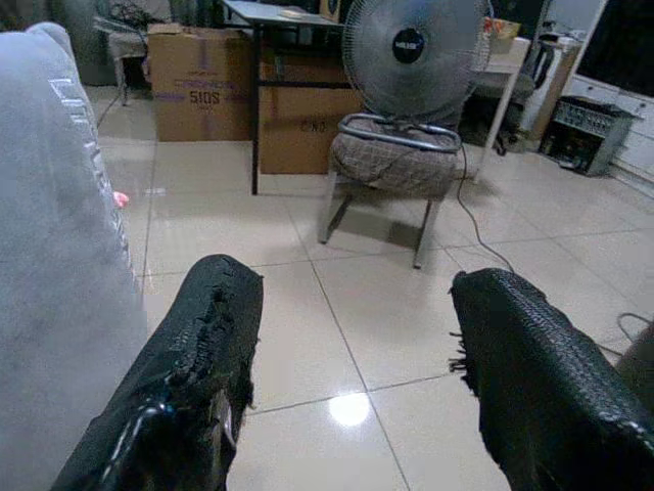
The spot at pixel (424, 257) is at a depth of 59.8 inches.
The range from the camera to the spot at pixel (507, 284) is 3.2 inches.
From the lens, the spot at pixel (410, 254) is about 60.1 inches away.
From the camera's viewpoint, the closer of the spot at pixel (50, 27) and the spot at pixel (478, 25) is the spot at pixel (50, 27).
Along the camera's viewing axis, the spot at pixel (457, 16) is 46.4 inches out.
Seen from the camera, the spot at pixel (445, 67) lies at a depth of 48.7 inches.
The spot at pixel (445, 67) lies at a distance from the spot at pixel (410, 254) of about 25.0 inches.
